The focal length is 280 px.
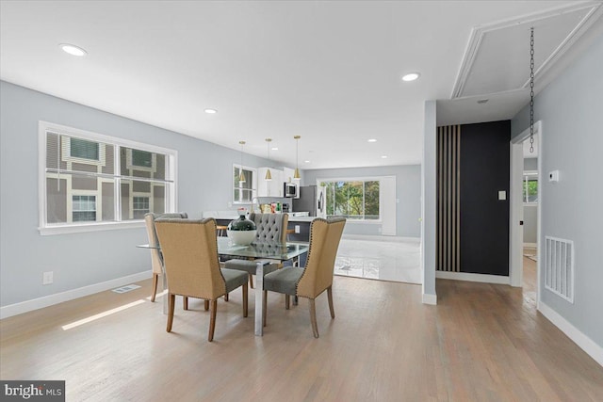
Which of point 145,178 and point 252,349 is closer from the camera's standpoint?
point 252,349

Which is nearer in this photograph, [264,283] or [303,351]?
[303,351]

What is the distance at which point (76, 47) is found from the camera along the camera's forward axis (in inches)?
85.6

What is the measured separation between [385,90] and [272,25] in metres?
1.54

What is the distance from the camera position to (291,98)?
10.5ft

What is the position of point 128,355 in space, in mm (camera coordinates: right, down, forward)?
(-1304, 1166, 2125)

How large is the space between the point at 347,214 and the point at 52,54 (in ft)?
27.1

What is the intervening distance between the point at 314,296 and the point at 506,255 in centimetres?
327

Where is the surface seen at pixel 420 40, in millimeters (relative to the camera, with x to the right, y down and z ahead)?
(869, -1167, 2053)

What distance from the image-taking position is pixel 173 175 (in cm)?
471

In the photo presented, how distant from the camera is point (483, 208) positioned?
164 inches

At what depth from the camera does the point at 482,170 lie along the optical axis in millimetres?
4176

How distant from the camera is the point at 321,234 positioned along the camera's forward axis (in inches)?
94.0

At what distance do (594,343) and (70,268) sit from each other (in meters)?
5.08

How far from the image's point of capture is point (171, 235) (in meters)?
2.34

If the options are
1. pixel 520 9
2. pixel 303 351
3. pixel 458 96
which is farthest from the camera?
pixel 458 96

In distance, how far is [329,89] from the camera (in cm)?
296

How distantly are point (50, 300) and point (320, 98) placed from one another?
3780mm

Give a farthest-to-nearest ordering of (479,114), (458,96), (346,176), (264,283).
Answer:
1. (346,176)
2. (479,114)
3. (458,96)
4. (264,283)

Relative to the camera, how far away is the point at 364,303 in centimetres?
325

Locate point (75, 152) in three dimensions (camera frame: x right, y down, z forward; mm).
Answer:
(-2763, -588, 3449)

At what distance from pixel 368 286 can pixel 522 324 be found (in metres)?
1.70
